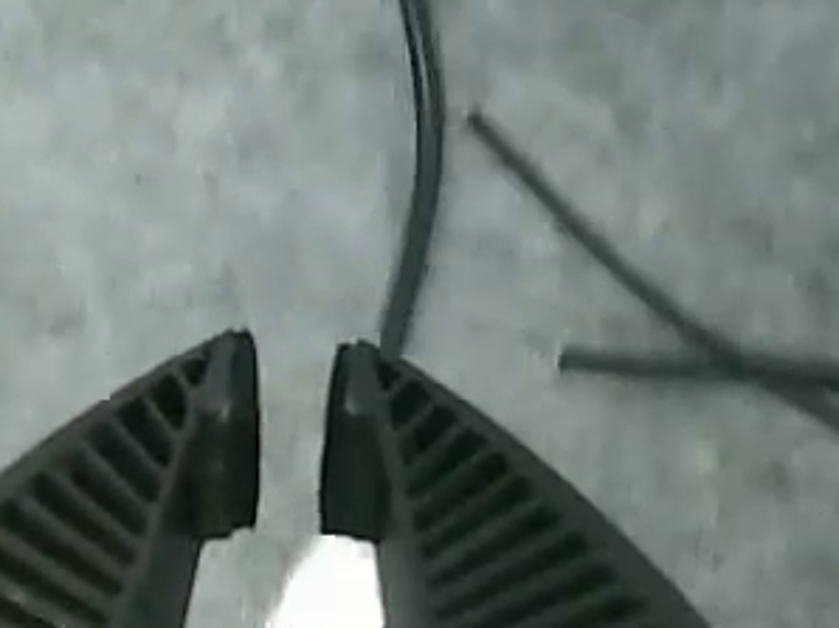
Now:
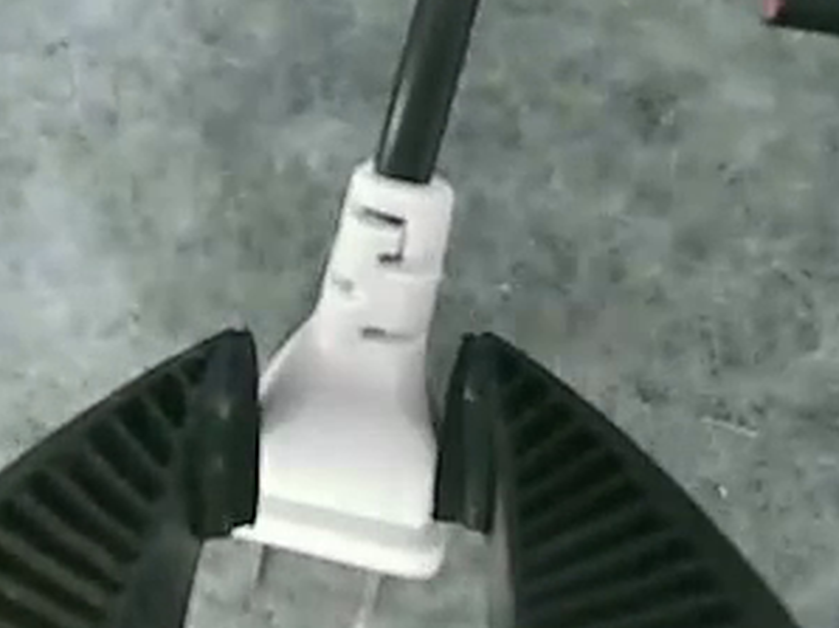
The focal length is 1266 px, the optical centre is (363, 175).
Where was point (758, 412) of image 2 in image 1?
hidden
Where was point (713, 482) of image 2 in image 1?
out of view
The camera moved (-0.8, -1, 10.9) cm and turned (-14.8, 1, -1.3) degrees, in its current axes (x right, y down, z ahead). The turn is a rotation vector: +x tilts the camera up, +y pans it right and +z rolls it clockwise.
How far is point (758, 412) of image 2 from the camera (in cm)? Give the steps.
Same point in image 1: hidden, so can't triangulate
Depth ≈ 13.1 cm
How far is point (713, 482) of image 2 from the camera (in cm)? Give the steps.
Same point in image 1: out of view, so can't triangulate
Depth ≈ 13.3 cm
